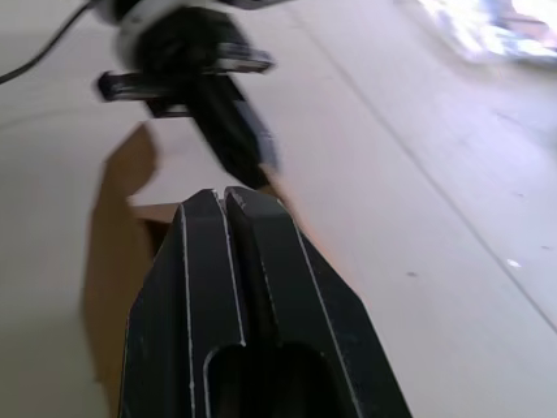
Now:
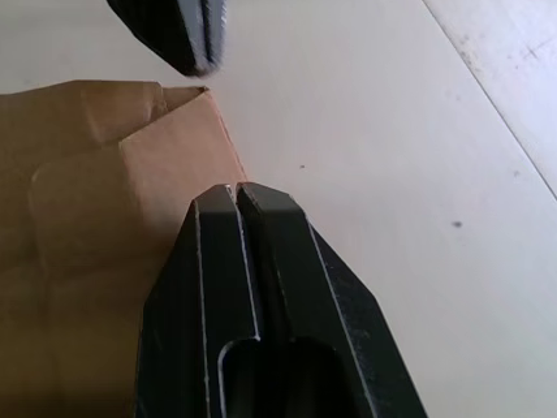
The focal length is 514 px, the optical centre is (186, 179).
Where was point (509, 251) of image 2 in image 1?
[451, 290]
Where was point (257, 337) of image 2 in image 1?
on the gripper
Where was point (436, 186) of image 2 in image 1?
[392, 248]
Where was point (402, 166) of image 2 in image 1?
[366, 236]
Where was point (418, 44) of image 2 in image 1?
[372, 146]
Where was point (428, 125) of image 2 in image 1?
[384, 205]
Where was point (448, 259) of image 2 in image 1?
[404, 298]
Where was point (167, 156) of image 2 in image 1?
hidden
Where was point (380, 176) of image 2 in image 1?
[350, 245]
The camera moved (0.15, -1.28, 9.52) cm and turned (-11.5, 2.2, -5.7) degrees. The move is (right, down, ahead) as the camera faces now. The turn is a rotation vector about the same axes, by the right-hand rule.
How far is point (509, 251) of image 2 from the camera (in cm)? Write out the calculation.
In image 1: (451, 290)
Lens distortion: small
With the camera's turn undone = (451, 290) rotated by (11.5, -2.2, 5.7) degrees = (413, 208)
Disparity in x = 413 - 509 = -96 px
Pixels from centre = 413 - 186 = 227 px
Depth = (focal length * move right - pixels from centre * move ahead) / disparity = (514 * 0.15 - 227 * 9.52) / (-96) = (77.1 - 2161.04) / (-96) = -2083.94 / (-96) = 21.7 cm
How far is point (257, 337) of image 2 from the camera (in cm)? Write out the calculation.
In image 1: it moves with the camera, so can't triangulate
Depth ≈ 6.1 cm
